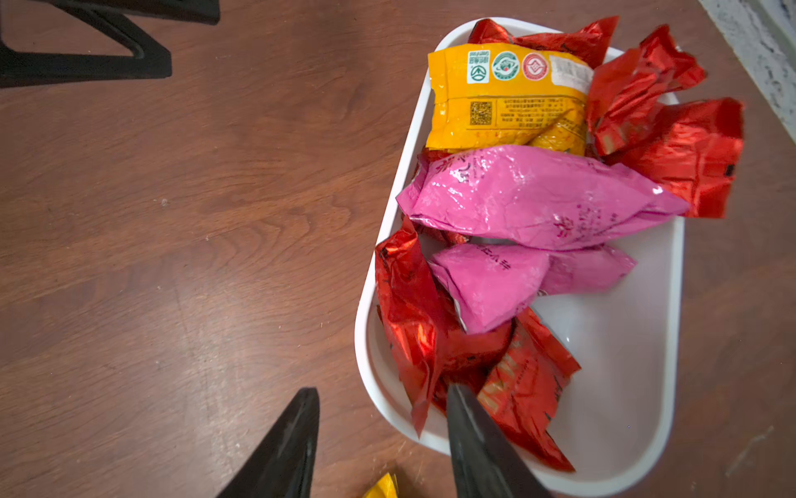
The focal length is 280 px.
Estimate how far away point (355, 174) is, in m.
0.223
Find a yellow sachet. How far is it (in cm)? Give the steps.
Pixel: (510, 92)
Opposite edges: (435, 96), (586, 100)
Apparent size = sqrt((586 - 435)^2 + (100 - 96)^2) = 151 px
True size ≈ 8.7 cm
Distance from the camera = focal length * true size / apparent size = 280 * 8.7 / 151 = 16.1 cm
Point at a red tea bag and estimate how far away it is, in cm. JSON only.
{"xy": [529, 379], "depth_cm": 15.5}
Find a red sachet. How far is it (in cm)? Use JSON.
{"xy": [587, 44], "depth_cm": 16.8}
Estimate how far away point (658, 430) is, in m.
0.137
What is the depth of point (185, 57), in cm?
23.7
